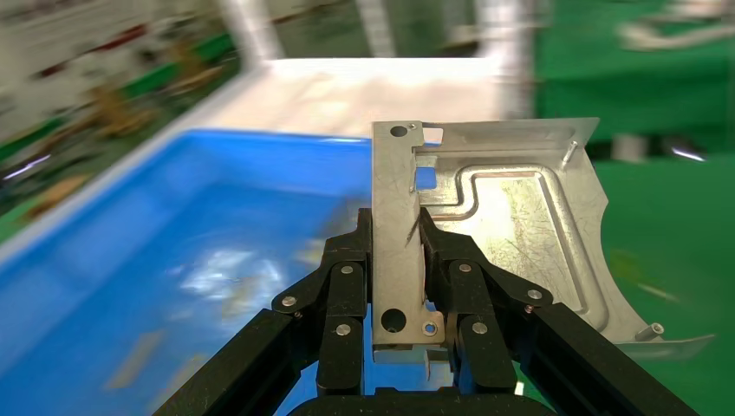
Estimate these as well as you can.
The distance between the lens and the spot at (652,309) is 490mm.
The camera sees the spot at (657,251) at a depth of 553mm.
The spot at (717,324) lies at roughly 456mm from the camera.
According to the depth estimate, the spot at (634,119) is 1104mm from the camera.
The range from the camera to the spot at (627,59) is 1070mm.
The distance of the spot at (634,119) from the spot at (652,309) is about 844mm.
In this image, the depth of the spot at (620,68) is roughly 1043mm.
